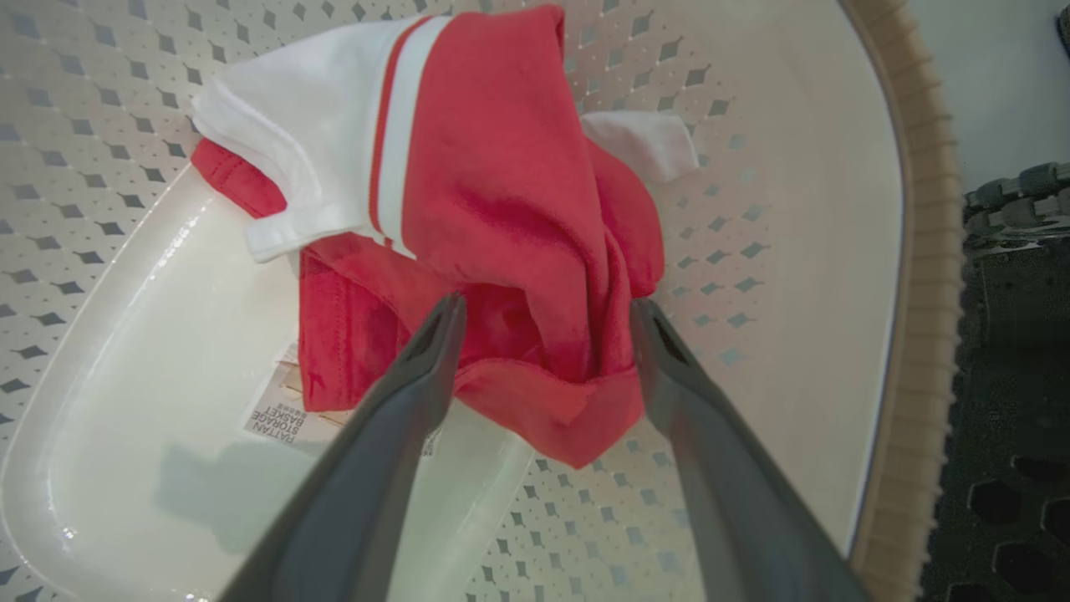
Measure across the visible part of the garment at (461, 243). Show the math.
Physical span ≈ 14.8 cm
Endpoints: (300, 318), (627, 166)
Span in the image = sqrt((627 - 300)^2 + (318 - 166)^2) = 361 px
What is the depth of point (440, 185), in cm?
11.0
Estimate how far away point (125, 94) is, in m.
0.12
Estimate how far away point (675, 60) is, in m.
0.14
